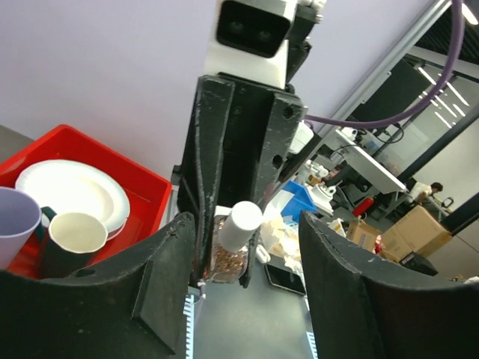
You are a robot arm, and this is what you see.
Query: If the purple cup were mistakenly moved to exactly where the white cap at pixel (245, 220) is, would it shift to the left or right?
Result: right
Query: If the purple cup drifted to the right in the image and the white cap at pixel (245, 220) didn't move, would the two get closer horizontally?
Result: yes
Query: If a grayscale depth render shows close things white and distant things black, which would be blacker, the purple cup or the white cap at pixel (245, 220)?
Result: the purple cup
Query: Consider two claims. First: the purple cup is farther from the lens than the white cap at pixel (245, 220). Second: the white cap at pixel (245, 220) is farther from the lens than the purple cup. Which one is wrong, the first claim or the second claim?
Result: the second claim
